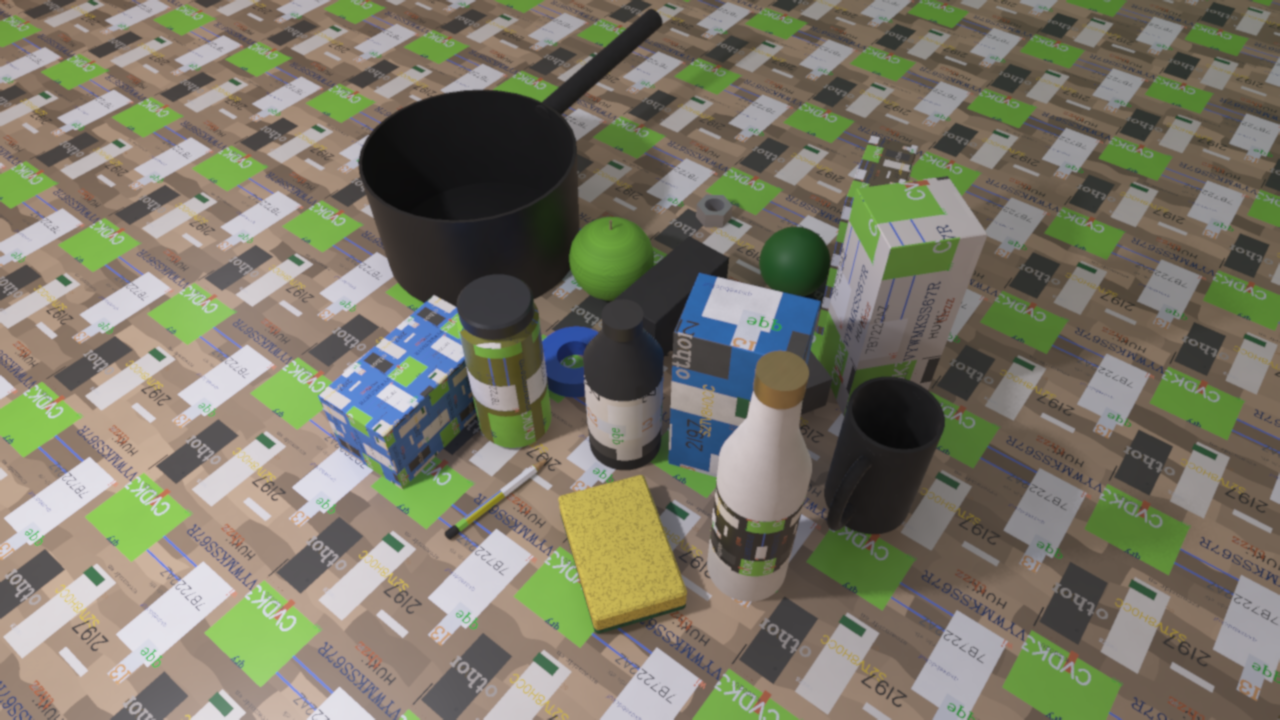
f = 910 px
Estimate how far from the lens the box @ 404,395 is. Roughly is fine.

around 71cm

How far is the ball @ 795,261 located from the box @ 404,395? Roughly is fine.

around 37cm

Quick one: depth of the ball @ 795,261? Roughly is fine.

around 83cm

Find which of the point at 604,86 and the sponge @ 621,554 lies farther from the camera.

the point at 604,86

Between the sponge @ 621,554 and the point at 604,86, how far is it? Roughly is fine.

around 65cm

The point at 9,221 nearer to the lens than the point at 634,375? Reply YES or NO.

NO

